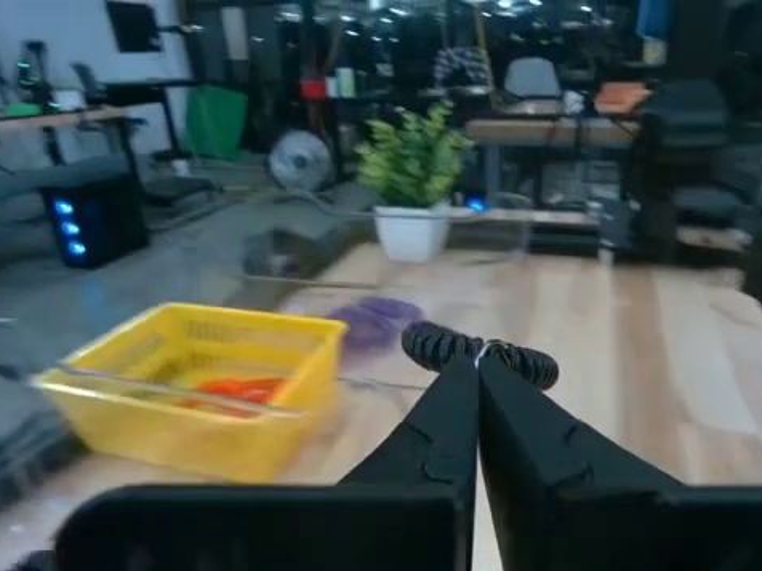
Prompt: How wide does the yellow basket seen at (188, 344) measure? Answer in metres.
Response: About 0.177 m, judging by the image.

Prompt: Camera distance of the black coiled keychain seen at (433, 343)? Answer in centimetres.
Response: The depth is 13.0 cm.

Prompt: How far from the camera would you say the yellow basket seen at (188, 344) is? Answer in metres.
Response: Close to 0.398 m.

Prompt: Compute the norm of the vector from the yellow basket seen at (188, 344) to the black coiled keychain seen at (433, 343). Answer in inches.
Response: 12.9 in or so.

